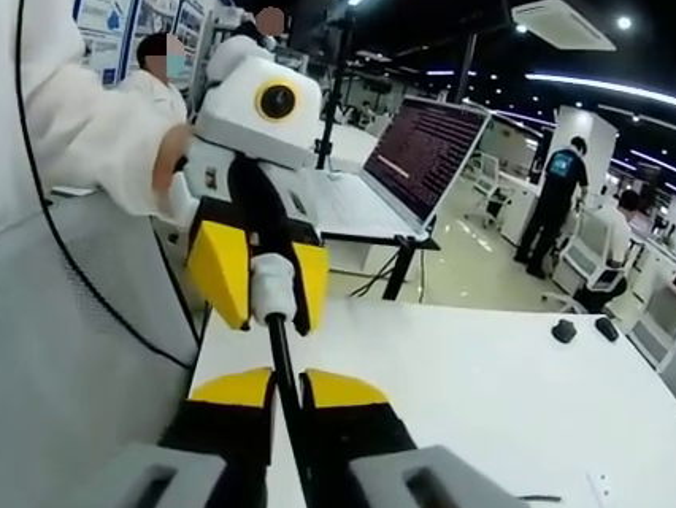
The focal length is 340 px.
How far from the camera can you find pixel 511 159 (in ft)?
16.756

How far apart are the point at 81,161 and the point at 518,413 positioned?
25.79 inches

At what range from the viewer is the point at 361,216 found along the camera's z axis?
1.963ft

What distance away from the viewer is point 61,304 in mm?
198

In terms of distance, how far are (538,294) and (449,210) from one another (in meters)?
2.070

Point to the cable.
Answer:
[280,356]

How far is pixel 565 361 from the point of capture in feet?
1.941

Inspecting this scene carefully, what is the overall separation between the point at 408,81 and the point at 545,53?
7.151ft

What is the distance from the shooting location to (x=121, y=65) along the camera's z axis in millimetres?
1755

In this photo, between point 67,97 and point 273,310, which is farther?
point 67,97

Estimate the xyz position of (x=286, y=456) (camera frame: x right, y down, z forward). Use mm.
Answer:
(-48, 222, 313)

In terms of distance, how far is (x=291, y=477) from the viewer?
29.1 centimetres

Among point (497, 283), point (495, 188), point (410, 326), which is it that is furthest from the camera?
point (495, 188)

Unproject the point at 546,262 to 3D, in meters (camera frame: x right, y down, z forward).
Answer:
(2.334, 0.152, 3.203)

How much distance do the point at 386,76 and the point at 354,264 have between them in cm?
346.6

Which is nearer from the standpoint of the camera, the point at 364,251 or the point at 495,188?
the point at 364,251

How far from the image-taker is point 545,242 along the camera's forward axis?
3.123 m

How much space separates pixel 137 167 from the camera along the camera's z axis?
0.762 ft

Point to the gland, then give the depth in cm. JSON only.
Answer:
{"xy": [270, 291], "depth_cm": 13.7}
